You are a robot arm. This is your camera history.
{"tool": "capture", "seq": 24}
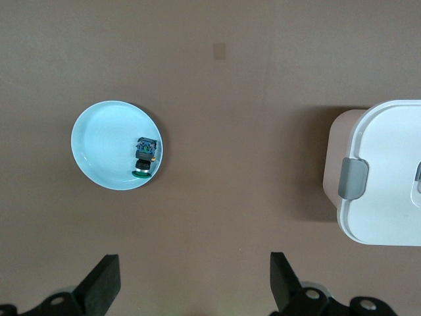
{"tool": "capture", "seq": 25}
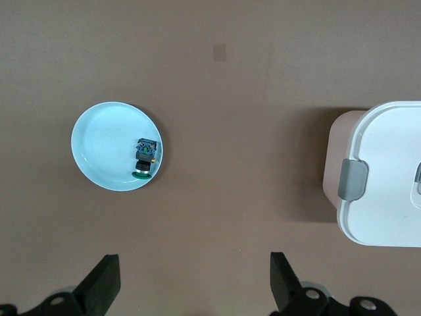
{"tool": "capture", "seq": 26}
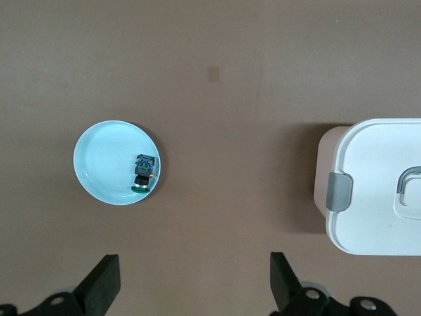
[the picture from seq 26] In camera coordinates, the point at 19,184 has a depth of 57.0 centimeters.
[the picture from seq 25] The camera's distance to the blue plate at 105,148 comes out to 53.2 centimeters.
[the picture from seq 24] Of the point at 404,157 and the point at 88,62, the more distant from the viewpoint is the point at 88,62.
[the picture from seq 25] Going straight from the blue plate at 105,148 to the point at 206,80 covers 25.0 centimeters.
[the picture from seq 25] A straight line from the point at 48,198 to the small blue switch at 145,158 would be 25.4 centimeters long.
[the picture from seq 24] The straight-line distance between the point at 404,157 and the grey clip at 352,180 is 8.2 centimeters.
